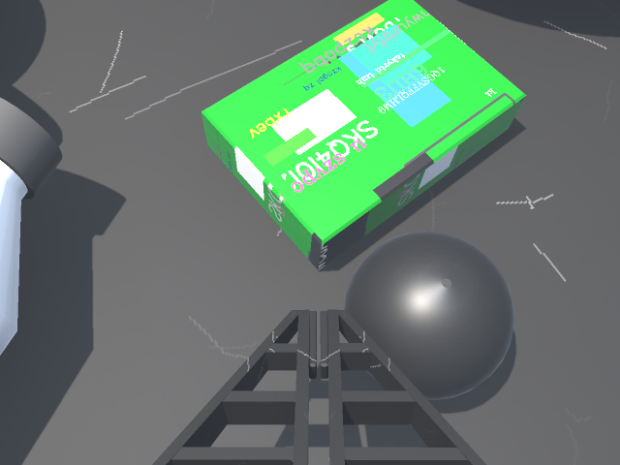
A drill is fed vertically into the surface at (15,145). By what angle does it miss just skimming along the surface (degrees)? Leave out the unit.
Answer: 38
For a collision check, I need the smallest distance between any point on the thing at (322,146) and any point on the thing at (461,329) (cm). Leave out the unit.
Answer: 1.1
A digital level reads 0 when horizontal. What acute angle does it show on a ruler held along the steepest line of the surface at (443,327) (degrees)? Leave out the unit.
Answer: 24
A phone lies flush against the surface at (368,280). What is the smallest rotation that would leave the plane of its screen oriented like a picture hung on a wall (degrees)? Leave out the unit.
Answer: 38
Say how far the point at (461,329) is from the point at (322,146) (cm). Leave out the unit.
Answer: 7.2
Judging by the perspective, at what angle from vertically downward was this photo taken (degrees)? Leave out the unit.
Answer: 27
